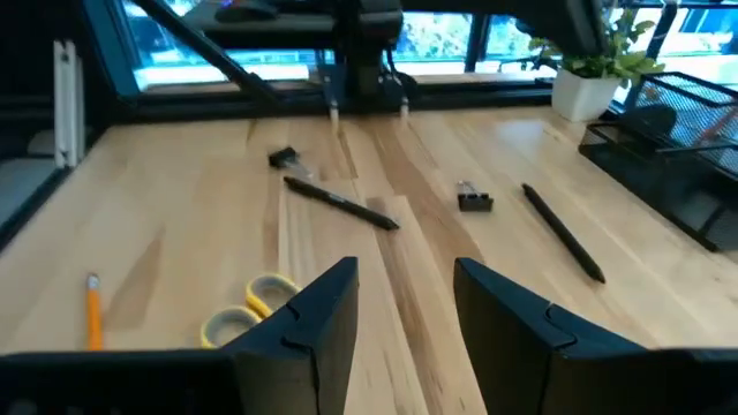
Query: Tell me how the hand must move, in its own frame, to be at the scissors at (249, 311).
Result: 3.9in to the left, 4.1in down and 4.8in forward to reach the scissors at (249, 311).
